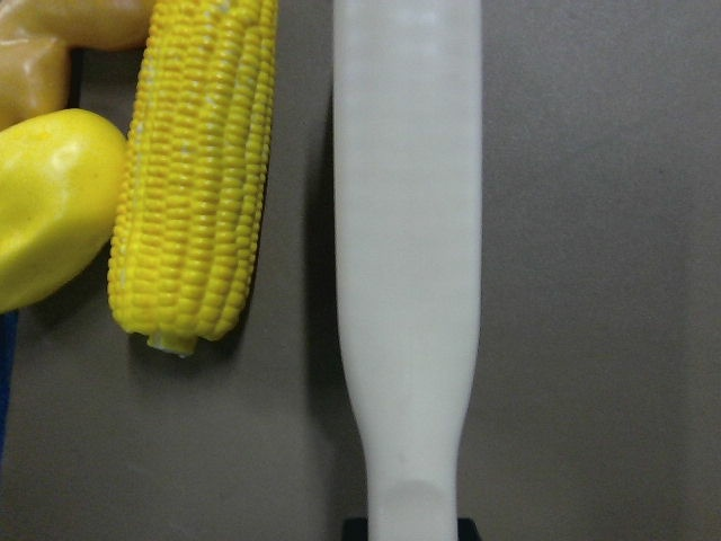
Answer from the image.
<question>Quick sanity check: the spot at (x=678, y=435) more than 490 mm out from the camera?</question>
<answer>nope</answer>
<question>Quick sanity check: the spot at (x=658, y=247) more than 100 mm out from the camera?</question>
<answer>yep</answer>
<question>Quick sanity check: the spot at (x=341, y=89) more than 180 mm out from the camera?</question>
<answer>nope</answer>
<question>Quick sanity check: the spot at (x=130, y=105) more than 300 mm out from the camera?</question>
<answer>nope</answer>
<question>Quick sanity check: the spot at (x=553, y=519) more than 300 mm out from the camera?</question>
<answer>nope</answer>
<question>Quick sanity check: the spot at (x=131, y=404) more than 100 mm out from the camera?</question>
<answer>yep</answer>
